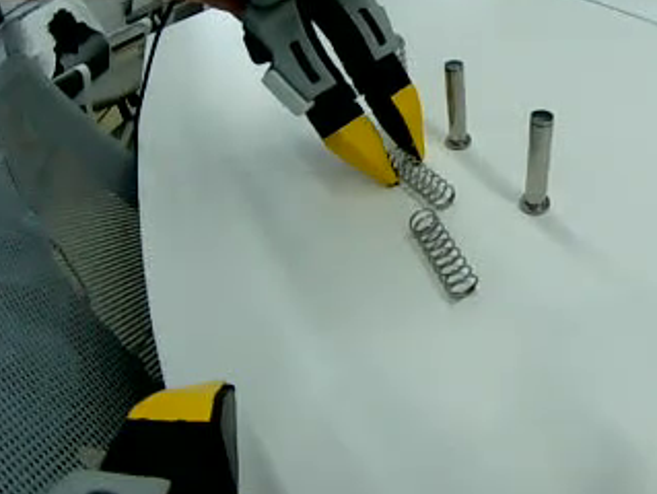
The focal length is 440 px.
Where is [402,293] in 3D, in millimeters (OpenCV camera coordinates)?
(35, 23, 207)

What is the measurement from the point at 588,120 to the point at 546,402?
0.703 ft

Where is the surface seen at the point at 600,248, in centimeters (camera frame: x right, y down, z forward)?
(13.5, 0.4, 18.8)

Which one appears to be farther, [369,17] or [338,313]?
[369,17]

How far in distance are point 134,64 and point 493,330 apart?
2254 mm

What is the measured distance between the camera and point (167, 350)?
0.22 m

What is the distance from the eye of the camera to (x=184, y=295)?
243mm

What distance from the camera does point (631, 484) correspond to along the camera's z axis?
11.5 cm

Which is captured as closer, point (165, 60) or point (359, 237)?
point (359, 237)

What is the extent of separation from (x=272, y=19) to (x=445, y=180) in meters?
0.14

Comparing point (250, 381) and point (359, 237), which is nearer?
point (250, 381)

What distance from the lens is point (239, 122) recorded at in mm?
369

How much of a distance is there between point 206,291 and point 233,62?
347 millimetres

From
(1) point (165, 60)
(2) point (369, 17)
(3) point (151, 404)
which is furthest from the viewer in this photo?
(1) point (165, 60)

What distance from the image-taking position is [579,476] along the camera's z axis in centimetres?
12.6

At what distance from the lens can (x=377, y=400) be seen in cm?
17.4

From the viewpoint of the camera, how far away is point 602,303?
16.9cm

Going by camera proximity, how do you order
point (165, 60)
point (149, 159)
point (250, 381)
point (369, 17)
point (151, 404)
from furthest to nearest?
1. point (165, 60)
2. point (149, 159)
3. point (369, 17)
4. point (250, 381)
5. point (151, 404)

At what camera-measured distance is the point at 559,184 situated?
0.23 m

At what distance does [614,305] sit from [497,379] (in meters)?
0.07

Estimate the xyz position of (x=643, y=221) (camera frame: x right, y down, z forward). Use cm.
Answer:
(16.8, -1.0, 19.0)

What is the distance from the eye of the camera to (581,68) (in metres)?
0.31

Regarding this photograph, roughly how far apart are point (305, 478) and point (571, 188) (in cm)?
20.8
